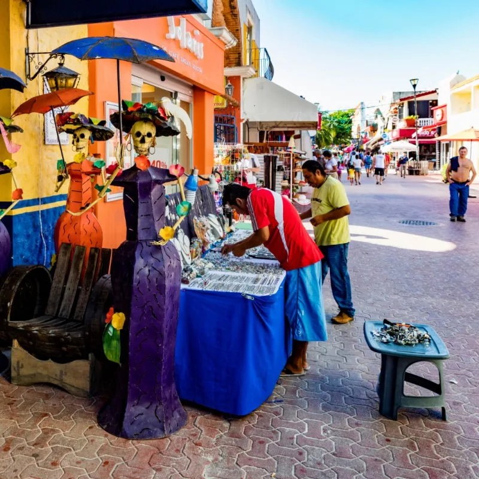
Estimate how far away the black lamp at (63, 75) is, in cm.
490.2
